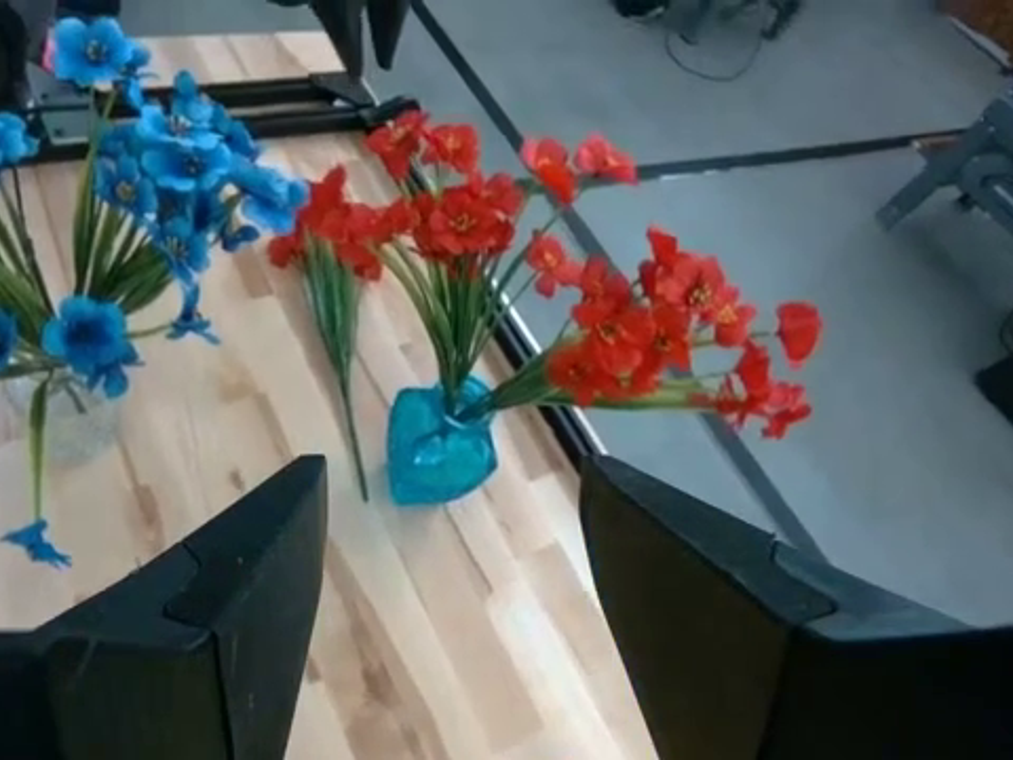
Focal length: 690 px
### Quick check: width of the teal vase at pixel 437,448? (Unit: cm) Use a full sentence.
Measured across, the teal vase at pixel 437,448 comes to 7.8 cm.

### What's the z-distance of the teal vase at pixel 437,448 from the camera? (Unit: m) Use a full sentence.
Looking through the camera, the teal vase at pixel 437,448 is about 0.480 m away.

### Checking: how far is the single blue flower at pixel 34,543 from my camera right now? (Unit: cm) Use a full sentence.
The z-distance from the camera to the single blue flower at pixel 34,543 is 29.7 cm.

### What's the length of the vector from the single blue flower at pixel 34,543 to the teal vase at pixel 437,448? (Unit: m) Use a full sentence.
The single blue flower at pixel 34,543 and the teal vase at pixel 437,448 sit about 0.260 m from each other.

